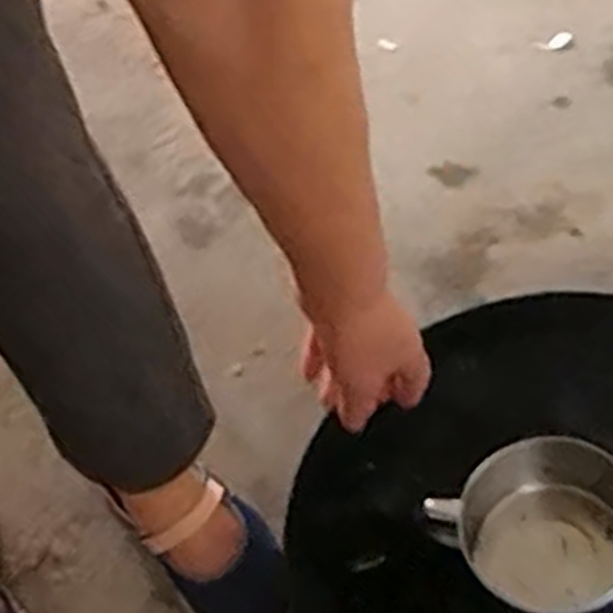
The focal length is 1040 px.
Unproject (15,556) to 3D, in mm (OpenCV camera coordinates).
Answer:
(-263, 228, 953)

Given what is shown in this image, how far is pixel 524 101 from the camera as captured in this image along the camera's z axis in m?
1.212

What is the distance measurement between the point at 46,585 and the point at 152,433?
258 millimetres

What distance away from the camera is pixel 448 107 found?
1.209 m

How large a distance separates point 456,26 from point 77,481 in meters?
0.707

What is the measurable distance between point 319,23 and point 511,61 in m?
0.921

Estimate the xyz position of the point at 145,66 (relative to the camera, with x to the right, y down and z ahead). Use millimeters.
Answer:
(-184, -277, 1263)

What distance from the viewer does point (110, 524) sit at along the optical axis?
963 mm

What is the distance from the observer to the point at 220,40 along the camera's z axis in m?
0.393

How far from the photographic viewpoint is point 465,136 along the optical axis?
1.181 metres

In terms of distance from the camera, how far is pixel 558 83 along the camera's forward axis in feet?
4.020

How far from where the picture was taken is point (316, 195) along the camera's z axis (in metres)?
0.464

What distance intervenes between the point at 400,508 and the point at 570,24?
688 mm

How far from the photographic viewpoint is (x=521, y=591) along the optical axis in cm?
88.3

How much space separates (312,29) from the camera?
15.20 inches

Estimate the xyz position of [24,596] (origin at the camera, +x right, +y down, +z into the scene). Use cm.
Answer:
(-24.6, 25.5, 91.6)

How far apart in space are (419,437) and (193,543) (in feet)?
0.708
